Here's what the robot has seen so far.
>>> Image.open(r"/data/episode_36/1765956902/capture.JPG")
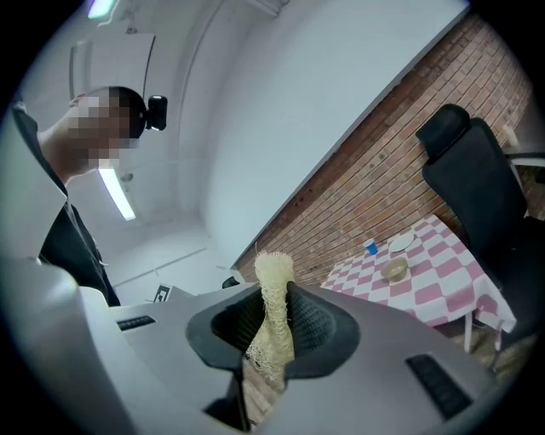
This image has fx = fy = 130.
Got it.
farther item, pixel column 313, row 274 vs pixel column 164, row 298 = pixel column 313, row 274
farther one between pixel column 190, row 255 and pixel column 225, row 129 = pixel column 190, row 255
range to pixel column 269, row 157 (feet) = 3.5
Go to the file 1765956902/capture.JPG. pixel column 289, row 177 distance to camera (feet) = 3.2
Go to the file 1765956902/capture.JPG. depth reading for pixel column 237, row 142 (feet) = 4.3
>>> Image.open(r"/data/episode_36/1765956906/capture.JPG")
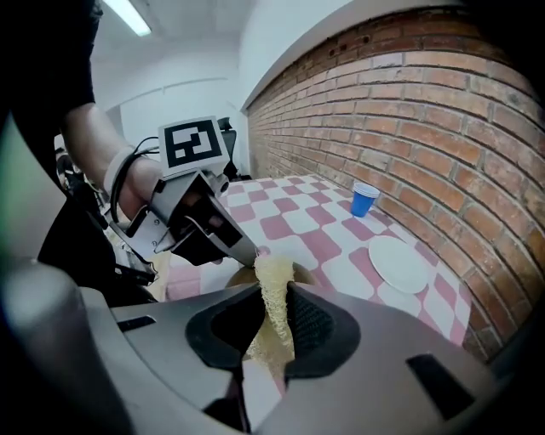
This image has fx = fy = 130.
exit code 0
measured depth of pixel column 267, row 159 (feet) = 4.6
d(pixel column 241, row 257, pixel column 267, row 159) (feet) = 4.8
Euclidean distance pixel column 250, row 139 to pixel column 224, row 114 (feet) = 2.7
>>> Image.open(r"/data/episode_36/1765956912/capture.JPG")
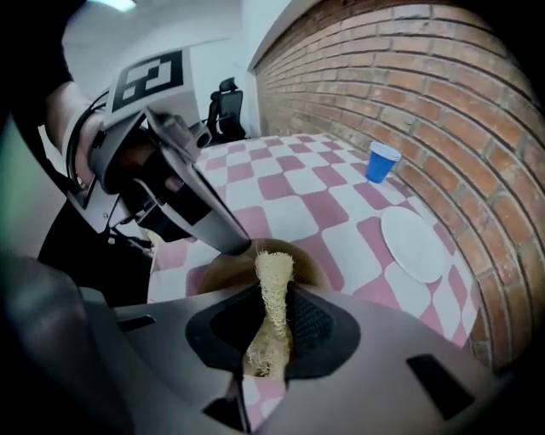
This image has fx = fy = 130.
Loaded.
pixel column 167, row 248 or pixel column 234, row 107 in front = pixel column 167, row 248
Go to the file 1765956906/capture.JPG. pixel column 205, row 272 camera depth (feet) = 0.7
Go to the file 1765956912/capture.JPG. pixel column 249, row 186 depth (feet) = 0.9
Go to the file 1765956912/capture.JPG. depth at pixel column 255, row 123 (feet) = 6.8
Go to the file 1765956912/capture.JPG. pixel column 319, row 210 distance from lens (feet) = 0.7
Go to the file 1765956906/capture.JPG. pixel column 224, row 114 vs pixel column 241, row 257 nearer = pixel column 241, row 257
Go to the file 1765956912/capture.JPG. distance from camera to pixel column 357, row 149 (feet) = 1.3
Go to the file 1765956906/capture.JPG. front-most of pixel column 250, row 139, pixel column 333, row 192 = pixel column 333, row 192
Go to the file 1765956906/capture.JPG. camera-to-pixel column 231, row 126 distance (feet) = 7.0
